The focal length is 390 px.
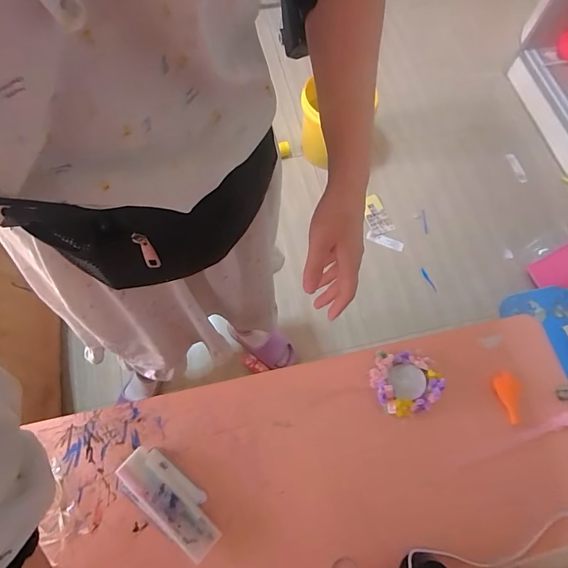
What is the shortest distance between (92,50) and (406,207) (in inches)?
54.25

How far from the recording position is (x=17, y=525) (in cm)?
23.5

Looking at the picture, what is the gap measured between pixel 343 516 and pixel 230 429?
0.556 feet

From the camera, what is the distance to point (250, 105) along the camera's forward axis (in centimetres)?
33.0

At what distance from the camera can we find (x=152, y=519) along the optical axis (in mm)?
452

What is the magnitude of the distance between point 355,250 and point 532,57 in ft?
6.041

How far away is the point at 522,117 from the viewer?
1700 millimetres

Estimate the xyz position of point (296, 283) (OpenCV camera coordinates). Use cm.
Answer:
(4.5, -0.3, 134.1)

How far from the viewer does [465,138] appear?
1840 mm

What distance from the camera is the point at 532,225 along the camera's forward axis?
4.938ft

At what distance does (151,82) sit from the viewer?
282 mm

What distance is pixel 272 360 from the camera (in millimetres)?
1224

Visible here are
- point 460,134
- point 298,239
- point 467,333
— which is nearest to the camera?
point 467,333

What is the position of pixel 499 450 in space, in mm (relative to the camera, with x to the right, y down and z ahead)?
(278, 214, 497)

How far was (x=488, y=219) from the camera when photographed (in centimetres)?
150.2

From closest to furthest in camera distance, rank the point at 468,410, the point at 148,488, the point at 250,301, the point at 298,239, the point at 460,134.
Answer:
1. the point at 148,488
2. the point at 468,410
3. the point at 250,301
4. the point at 298,239
5. the point at 460,134

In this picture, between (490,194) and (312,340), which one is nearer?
(312,340)

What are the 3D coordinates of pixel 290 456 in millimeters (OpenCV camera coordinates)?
(8, 217, 485)

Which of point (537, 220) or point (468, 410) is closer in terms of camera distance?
point (468, 410)

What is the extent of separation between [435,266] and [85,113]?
134.4 cm

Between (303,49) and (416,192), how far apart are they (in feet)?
4.074

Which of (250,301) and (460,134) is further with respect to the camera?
(460,134)

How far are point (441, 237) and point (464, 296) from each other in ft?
0.796
